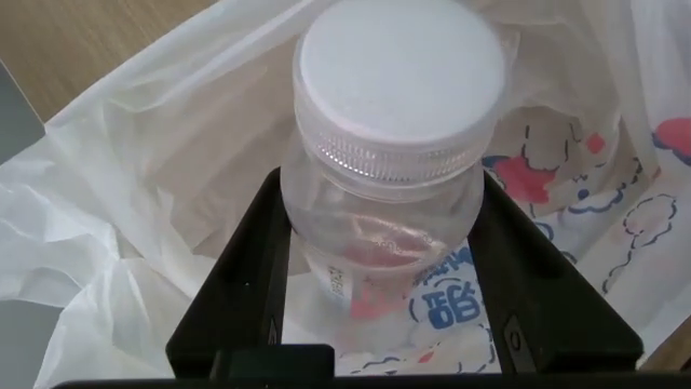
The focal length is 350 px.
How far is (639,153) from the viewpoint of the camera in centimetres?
24.0

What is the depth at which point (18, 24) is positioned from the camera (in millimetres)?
277

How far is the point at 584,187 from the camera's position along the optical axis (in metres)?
0.26

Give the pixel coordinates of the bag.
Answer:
(141,216)

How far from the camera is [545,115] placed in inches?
11.19

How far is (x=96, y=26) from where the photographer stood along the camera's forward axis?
0.903 feet

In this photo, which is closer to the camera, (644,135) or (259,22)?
(259,22)

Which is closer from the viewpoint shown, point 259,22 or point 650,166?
point 259,22

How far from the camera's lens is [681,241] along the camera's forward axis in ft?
0.71

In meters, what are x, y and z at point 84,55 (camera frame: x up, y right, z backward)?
(0.104, -0.199, -0.267)

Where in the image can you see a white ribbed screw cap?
(394, 162)

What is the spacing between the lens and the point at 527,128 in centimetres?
28.2

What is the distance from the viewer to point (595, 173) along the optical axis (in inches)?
10.10

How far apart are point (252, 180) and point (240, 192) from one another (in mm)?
12

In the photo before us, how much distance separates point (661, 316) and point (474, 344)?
11.7cm

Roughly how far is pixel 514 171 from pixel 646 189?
0.08 m

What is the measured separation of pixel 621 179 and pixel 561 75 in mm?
100

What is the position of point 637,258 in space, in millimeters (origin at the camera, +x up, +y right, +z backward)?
(-42, 184, -219)
